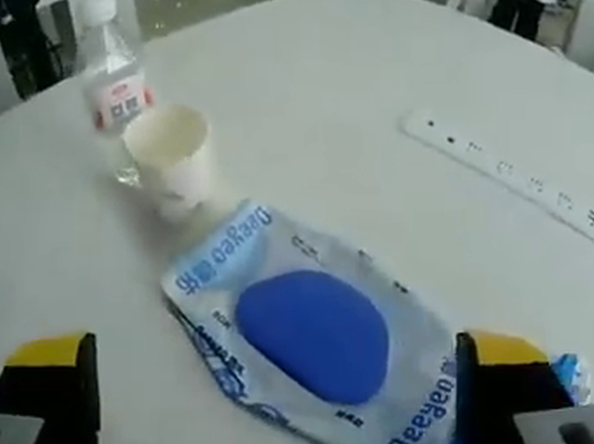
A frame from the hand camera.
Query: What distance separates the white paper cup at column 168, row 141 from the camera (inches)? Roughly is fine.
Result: about 10in
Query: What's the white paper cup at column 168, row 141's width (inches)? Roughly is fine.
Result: about 2in
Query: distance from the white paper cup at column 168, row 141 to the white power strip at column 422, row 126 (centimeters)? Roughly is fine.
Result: about 29cm
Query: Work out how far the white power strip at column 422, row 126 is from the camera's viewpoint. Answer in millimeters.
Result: about 408mm
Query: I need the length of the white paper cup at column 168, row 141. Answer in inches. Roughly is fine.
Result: about 3in
